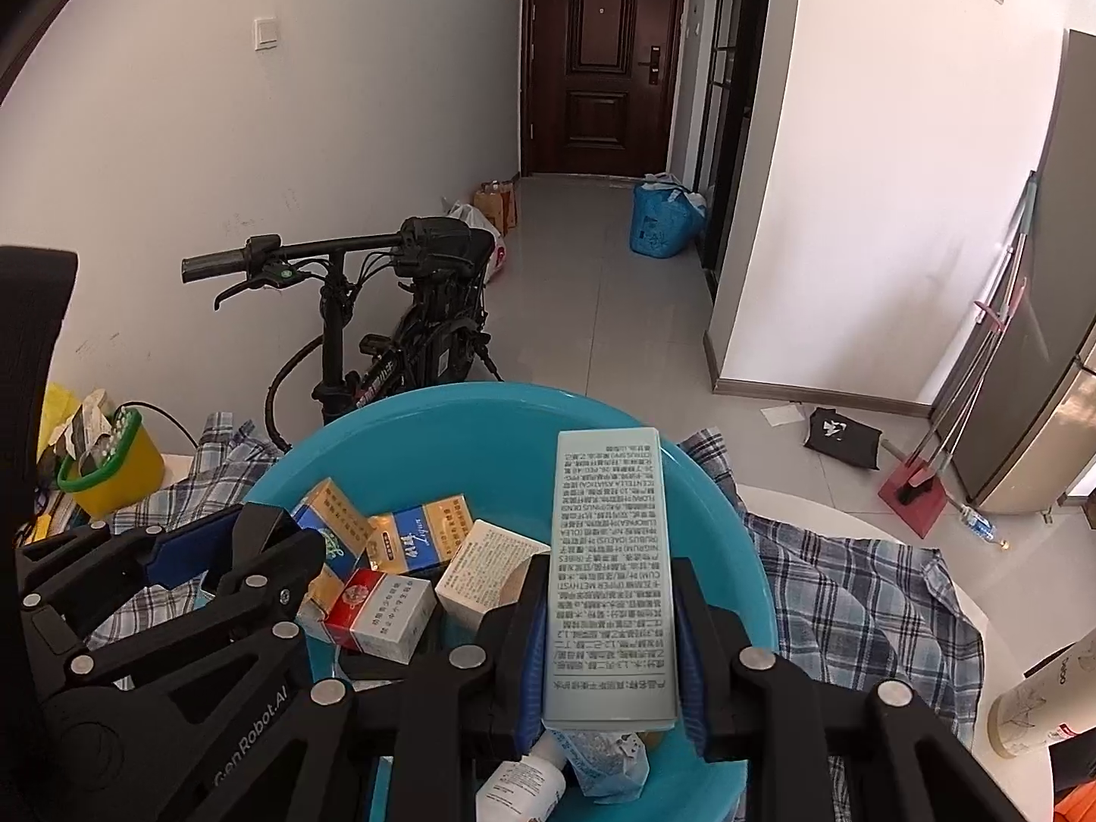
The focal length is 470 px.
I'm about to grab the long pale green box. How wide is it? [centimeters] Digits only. 2.8
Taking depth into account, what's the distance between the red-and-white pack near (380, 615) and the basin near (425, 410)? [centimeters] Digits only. 15.0
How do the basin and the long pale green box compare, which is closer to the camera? long pale green box
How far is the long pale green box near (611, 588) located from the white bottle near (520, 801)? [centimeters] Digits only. 17.6
